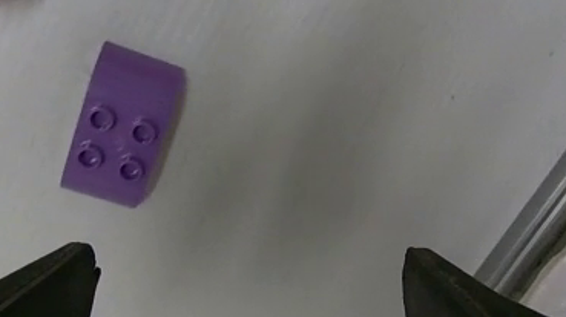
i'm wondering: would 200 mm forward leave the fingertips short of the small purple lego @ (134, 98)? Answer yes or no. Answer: no
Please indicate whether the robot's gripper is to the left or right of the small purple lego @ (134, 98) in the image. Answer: right
